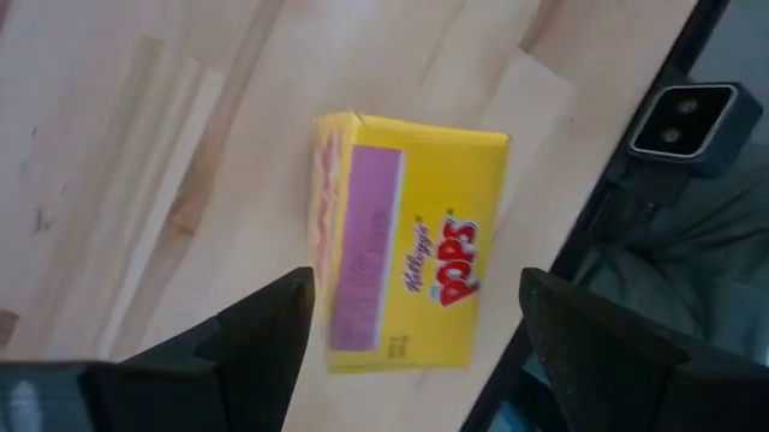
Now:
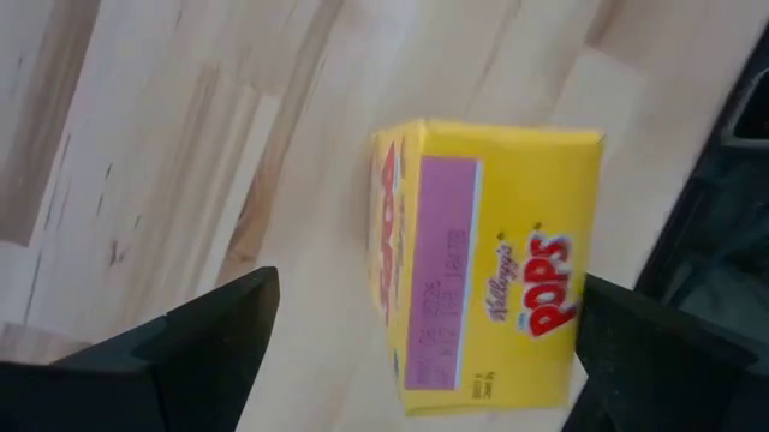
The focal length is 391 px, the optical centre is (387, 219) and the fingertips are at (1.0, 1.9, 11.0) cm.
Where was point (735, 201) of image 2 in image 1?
[635, 200]
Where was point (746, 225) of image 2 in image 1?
[642, 220]
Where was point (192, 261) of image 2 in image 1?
[129, 231]
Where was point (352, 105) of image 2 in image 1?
[298, 87]
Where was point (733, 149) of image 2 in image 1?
[634, 157]
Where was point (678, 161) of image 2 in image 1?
[592, 161]
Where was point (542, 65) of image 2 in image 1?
[479, 66]
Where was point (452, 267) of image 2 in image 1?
[375, 244]
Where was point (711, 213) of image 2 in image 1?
[616, 208]
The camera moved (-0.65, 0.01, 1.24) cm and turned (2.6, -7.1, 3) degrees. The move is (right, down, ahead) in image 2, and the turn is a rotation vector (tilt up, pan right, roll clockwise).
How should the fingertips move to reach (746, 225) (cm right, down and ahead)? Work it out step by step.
Same point in image 1: (642, 220)
Lens distortion: small, but the point shifts too little to triangulate reliably
Depth by eye ≈ 21.1 cm
Right of the camera ≈ 19.7 cm
Down from the camera ≈ 0.3 cm
From the fingertips = (right, down, depth) - fingertips = (19.7, 0.3, 21.1) - (1.0, 1.9, 11.0) = (18.7, -1.6, 10.1) cm
Would the fingertips close on that exact spot? no
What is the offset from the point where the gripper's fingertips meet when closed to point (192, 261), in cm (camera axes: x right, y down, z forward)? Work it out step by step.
Same point in image 1: (129, 231)
Lens distortion: small
With the camera's turn undone = (129, 231) rotated by (-2.6, 7.1, -3) degrees = (194, 259)
Disparity in x = 194 - 192 = 2 px, too small to triangulate
Depth by eye ≈ 20.1 cm
Right of the camera = (x - centre x) * depth / focal length = (192 - 387) * 20.1 / 391 = -10.0 cm
Down from the camera = (y - centre y) * depth / focal length = (261 - 219) * 20.1 / 391 = 2.2 cm
From the fingertips = (right, down, depth) - fingertips = (-10.0, 2.2, 20.1) - (1.0, 1.9, 11.0) = (-11.0, 0.3, 9.1) cm
Would the fingertips close on that exact spot? no
